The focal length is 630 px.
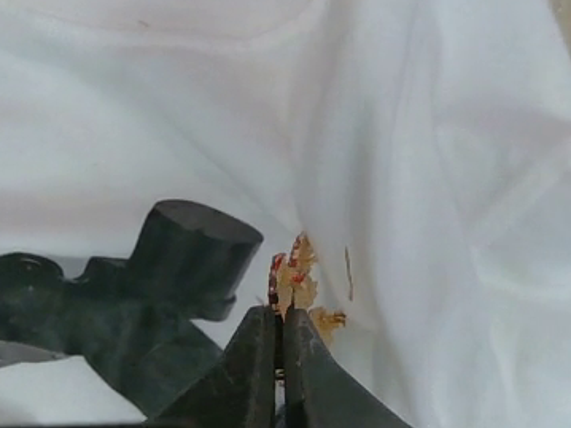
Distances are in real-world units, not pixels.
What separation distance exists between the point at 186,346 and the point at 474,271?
0.313ft

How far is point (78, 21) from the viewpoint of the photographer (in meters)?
0.190

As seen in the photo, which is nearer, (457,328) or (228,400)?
(228,400)

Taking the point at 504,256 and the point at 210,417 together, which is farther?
the point at 504,256

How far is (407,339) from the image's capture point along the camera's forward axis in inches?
7.32

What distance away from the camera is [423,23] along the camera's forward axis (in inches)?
7.46

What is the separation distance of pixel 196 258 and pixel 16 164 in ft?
0.207

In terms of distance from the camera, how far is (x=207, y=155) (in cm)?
19.4

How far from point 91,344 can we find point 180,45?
100 mm

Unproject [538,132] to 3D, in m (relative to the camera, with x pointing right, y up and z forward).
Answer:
(0.077, 0.025, 0.191)

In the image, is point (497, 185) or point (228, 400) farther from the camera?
point (497, 185)

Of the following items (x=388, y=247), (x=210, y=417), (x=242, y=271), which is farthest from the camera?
(x=242, y=271)

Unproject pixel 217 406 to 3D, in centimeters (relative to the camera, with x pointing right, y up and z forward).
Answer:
(-0.9, -2.7, 8.5)

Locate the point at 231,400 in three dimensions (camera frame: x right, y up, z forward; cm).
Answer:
(-0.8, -2.7, 8.8)

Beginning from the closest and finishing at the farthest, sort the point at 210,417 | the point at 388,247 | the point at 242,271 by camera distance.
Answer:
1. the point at 210,417
2. the point at 388,247
3. the point at 242,271

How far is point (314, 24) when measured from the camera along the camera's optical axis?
18.9 centimetres

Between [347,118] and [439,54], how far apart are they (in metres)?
0.038

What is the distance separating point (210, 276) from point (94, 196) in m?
0.044

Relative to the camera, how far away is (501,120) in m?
0.195

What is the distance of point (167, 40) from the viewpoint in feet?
0.625

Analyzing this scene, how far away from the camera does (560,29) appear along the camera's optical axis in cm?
20.2

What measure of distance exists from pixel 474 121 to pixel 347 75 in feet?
0.144

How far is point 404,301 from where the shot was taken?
18.2cm
